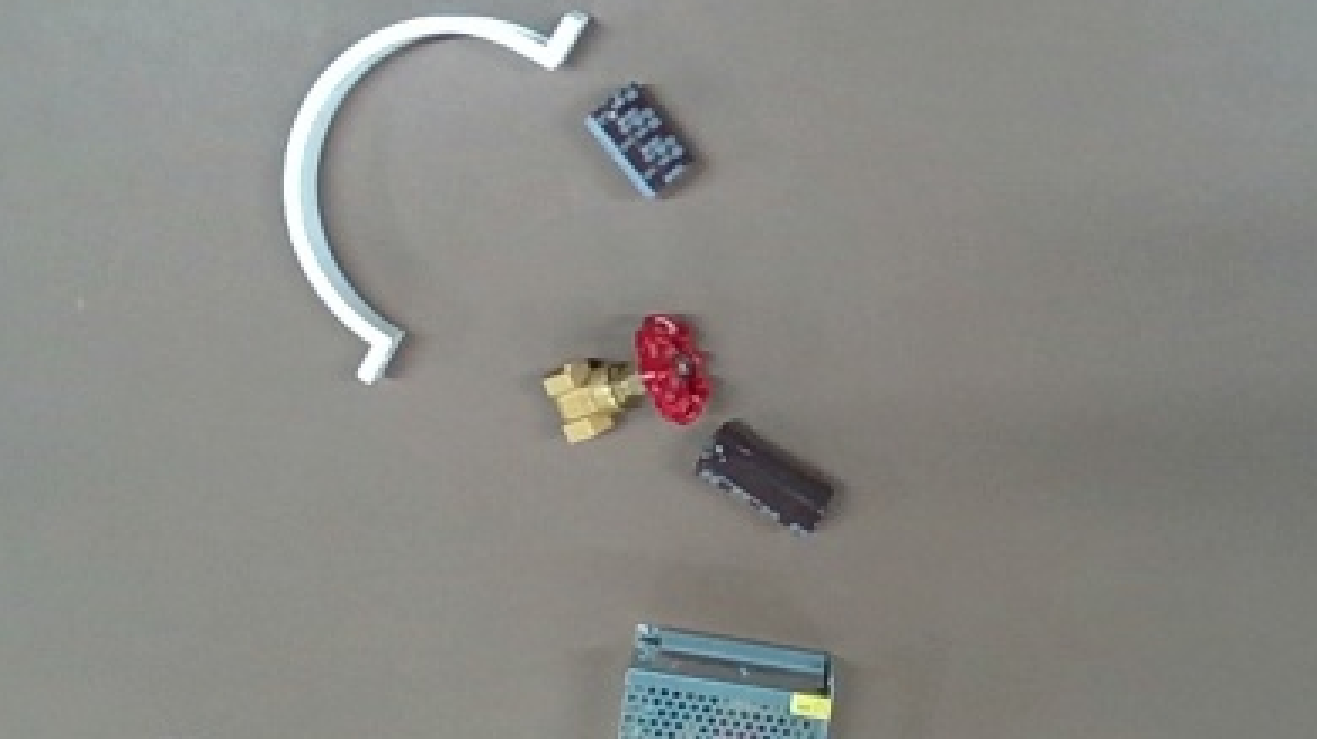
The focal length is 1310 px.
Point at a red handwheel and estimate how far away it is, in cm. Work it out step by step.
Position in the image: (677, 379)
Endpoints: (651, 319), (695, 418)
Apparent size = √((695 − 651)² + (418 − 319)²) = 108 px
Real size ≈ 4.9 cm
Distance = focal length × real size ÷ apparent size = 1310 × 4.9 ÷ 108 = 59.4 cm
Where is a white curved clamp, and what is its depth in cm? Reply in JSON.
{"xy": [302, 153], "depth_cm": 61.2}
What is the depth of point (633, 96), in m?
0.589
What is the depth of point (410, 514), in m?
0.658
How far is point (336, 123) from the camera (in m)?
0.624
